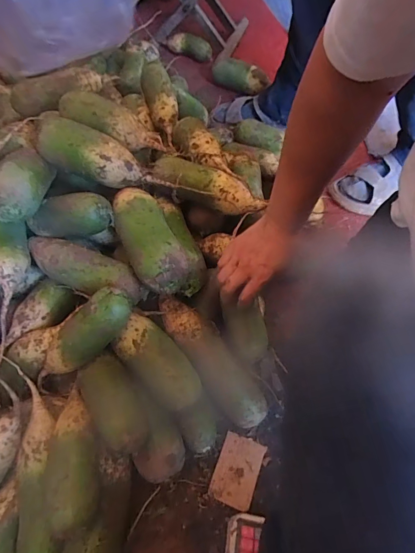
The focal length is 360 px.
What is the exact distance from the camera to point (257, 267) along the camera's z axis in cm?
46.8

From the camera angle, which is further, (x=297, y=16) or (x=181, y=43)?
(x=181, y=43)

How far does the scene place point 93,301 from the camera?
1.500ft

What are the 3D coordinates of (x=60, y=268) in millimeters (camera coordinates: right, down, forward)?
(-209, -11, 519)

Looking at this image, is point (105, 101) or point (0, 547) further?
point (105, 101)

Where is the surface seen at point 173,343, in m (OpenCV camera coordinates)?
(-0.048, 0.095, 0.517)

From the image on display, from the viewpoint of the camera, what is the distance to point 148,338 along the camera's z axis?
1.640ft

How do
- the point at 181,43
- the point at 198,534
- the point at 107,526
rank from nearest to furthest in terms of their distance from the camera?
the point at 107,526 → the point at 198,534 → the point at 181,43

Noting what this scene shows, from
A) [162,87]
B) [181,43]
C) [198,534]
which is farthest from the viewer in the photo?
[181,43]

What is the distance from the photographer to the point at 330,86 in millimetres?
326

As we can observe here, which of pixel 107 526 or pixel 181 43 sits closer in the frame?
pixel 107 526

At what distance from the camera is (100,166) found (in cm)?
54.3

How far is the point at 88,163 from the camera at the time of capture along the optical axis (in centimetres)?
54.0

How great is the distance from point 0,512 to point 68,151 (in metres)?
0.489

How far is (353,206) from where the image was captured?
0.781 m

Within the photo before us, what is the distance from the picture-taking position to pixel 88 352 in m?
0.475

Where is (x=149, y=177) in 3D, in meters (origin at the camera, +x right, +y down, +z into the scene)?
(-0.092, -0.156, 0.574)

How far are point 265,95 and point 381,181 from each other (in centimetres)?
32.6

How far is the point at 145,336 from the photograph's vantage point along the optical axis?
499mm

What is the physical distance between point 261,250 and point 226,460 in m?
0.321

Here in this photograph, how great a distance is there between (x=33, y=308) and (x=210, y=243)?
0.965ft

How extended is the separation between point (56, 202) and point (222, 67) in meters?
0.657

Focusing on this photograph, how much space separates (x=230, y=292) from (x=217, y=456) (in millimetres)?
260
